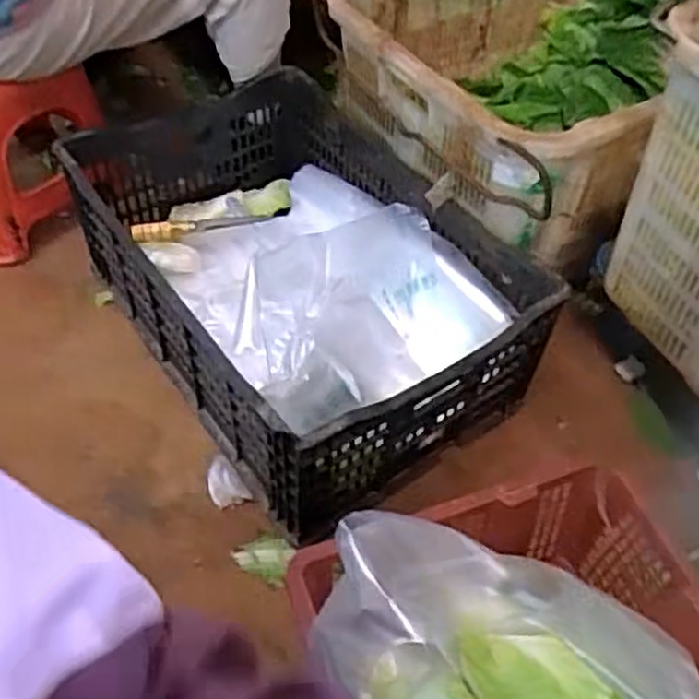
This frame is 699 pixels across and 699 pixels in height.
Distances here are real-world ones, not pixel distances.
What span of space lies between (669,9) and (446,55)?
624 mm

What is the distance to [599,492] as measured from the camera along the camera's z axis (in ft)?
2.351

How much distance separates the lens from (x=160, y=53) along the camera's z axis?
4.760 ft

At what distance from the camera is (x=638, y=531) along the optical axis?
2.280 ft

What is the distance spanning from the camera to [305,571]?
0.634 meters

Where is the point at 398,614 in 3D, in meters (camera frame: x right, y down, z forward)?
(0.034, 0.183, 0.509)

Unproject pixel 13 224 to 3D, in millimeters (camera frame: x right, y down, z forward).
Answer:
(-505, -188, 1106)

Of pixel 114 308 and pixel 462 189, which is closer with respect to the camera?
pixel 462 189

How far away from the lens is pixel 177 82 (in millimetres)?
1530

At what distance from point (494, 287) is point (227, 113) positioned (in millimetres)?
537

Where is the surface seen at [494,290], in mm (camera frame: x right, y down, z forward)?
(182, -75, 923)

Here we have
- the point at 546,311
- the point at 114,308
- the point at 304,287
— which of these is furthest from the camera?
the point at 114,308

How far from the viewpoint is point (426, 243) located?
979mm

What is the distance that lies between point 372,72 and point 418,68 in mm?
222

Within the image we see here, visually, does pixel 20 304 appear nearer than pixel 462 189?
No

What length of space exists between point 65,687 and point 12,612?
3.3cm

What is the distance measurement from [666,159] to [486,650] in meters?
0.530

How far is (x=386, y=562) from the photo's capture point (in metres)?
0.551

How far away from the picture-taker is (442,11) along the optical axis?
1211mm

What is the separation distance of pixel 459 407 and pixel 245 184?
57.4cm

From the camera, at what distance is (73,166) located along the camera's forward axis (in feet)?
3.140

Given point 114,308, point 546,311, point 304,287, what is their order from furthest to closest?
point 114,308, point 304,287, point 546,311

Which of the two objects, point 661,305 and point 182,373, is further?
point 182,373
